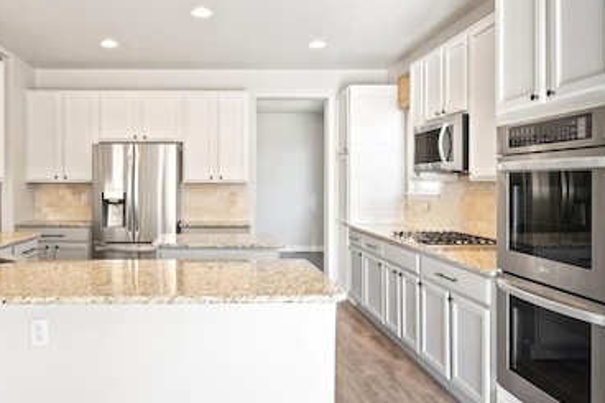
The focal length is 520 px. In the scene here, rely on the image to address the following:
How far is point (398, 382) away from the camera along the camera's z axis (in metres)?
3.66

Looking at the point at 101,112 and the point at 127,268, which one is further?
the point at 101,112

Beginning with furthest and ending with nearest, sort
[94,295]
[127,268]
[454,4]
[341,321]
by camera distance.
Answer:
[341,321] > [454,4] > [127,268] > [94,295]

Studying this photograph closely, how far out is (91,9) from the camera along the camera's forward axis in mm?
3684

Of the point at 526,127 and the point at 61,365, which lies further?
the point at 526,127

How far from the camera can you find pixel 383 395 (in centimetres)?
342

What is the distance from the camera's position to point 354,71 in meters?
6.16

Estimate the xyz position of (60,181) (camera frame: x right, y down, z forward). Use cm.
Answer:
(-270, -22, 544)

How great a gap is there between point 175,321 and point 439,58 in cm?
305

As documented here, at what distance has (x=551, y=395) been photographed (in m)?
2.44

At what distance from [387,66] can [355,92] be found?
0.87 metres

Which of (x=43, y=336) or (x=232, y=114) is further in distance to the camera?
(x=232, y=114)

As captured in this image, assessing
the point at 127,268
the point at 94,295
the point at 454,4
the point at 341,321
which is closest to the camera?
the point at 94,295

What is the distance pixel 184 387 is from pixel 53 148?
4.20 m

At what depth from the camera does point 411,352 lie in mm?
4146

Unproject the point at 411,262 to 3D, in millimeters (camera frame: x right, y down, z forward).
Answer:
(737, 423, 3854)

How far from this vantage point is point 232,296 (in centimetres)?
198

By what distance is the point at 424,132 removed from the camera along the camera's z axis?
4.47m

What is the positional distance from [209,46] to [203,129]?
1.02 meters

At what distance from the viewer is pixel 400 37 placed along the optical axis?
4.85m

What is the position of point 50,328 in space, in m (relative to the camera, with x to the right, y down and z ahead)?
(-1.03, 0.52, 2.01)

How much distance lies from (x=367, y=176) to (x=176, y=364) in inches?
143

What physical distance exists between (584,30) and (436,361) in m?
2.14
